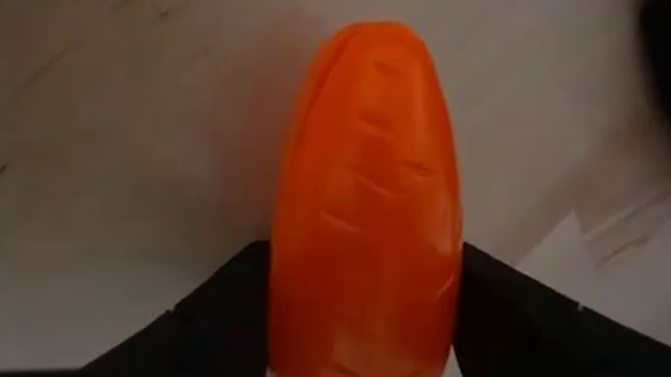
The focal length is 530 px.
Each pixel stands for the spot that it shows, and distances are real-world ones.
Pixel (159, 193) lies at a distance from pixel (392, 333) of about 4.7 centimeters.
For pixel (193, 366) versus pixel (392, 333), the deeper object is pixel (392, 333).
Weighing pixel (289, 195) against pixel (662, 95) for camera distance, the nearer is pixel (289, 195).
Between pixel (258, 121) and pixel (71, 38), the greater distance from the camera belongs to pixel (258, 121).
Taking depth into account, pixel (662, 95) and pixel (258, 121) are 12.5 centimeters apart.
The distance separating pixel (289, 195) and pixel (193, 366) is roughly 3.2 centimeters.
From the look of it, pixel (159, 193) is 9.4 centimeters from the camera.
